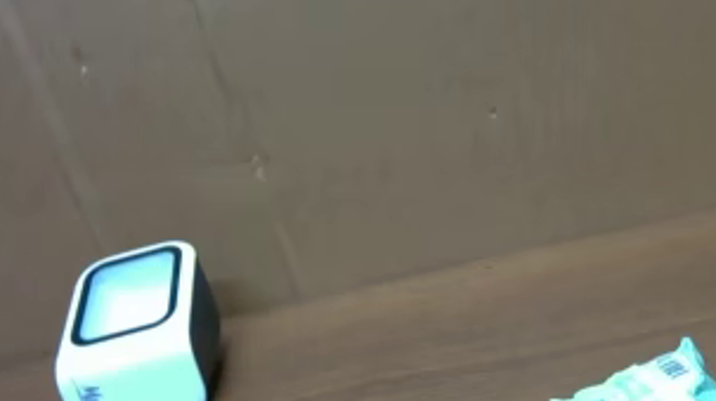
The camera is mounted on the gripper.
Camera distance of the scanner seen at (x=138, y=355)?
528 millimetres
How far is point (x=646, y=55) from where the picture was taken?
582 millimetres
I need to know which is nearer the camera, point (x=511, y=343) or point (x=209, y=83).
Point (x=511, y=343)
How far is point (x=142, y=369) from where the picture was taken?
528 millimetres
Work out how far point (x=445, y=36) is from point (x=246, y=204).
216 millimetres
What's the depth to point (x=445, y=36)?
601 millimetres
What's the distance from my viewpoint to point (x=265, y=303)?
695 millimetres
